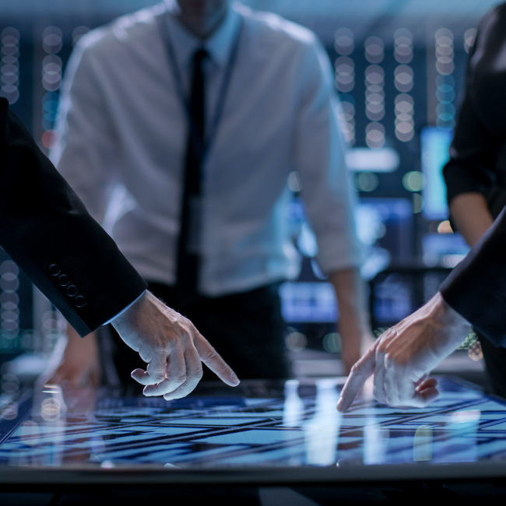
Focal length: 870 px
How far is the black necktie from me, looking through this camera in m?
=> 1.74 m
